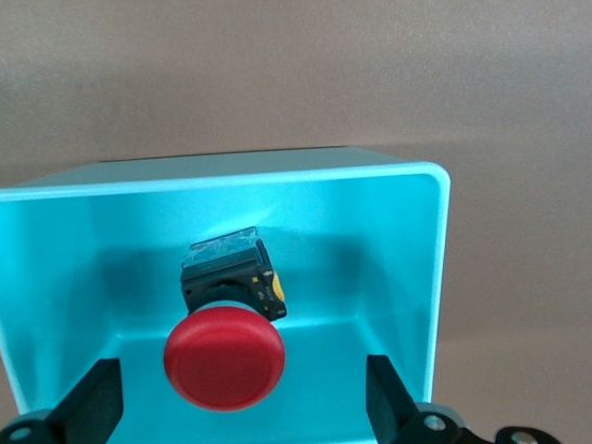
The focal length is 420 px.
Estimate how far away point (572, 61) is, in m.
0.184
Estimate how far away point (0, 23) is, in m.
0.165
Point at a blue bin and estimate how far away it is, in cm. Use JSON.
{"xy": [77, 250], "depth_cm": 17.7}
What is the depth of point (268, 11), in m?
0.170
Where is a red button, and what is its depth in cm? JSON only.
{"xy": [224, 354], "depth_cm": 12.6}
